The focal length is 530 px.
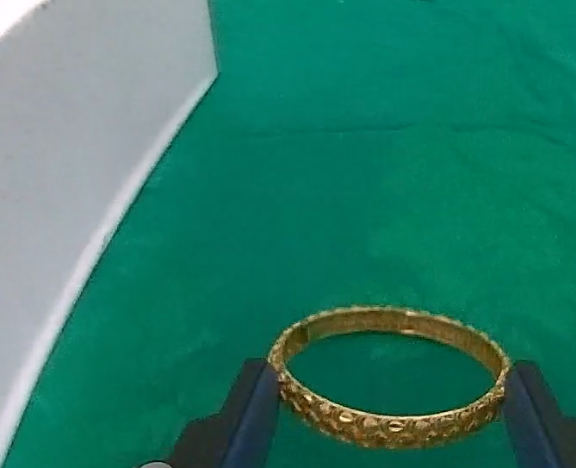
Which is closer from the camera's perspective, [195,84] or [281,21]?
[195,84]

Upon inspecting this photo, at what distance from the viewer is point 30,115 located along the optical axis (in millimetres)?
143

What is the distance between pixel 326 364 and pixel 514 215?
92 millimetres

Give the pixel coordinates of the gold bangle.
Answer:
(391, 390)

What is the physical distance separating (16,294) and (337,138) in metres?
0.143

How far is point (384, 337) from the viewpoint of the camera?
0.528ft

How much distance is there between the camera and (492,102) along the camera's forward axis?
0.233 m

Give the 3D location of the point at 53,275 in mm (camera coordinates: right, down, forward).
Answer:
(-80, 14, 168)

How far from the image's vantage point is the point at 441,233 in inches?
7.32

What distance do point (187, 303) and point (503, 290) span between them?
10.6 cm

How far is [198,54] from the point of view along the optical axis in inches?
9.46

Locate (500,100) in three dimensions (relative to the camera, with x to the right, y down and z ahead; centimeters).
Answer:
(10.0, -6.5, 23.5)

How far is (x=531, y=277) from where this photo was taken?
0.169 m

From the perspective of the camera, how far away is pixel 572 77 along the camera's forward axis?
0.245 m

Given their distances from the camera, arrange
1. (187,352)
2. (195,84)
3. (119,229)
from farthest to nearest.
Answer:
(195,84) → (119,229) → (187,352)

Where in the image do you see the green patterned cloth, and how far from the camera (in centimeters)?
(566, 200), 19.0 centimeters

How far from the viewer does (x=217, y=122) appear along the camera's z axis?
0.784 ft

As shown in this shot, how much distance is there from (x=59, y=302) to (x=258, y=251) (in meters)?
0.074

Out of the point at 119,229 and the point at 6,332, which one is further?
the point at 119,229
